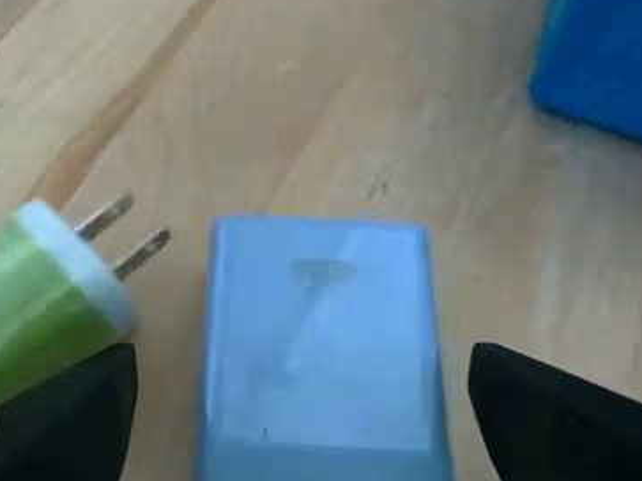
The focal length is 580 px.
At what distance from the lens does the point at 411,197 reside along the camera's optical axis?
0.153 metres

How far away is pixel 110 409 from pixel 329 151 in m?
0.093

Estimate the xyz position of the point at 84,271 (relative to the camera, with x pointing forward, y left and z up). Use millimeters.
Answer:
(100, 43, -6)

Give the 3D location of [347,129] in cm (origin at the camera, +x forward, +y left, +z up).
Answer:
(16.0, -0.7, 3.0)

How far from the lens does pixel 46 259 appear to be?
0.099 m

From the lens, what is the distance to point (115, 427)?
0.089 m

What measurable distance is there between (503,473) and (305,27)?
13.4 centimetres

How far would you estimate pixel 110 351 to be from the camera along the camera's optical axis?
0.095 metres

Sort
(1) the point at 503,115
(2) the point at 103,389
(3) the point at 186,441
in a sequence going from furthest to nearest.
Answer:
(1) the point at 503,115 → (3) the point at 186,441 → (2) the point at 103,389

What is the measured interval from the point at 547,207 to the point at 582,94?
0.106 ft

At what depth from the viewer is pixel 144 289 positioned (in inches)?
5.15

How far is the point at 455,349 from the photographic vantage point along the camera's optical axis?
0.136 meters

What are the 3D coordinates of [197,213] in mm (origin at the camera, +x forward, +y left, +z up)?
(142, 31, 7)

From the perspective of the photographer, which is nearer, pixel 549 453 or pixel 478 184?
pixel 549 453

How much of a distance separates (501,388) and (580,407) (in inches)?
0.69

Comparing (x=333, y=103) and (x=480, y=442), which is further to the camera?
(x=333, y=103)

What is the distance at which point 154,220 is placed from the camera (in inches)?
5.48

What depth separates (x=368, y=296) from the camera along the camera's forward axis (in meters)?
0.109

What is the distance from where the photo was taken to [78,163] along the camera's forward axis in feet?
0.469

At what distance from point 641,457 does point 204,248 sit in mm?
97

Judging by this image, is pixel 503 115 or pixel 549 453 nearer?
pixel 549 453

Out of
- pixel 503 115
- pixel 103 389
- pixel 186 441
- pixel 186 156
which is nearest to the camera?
pixel 103 389
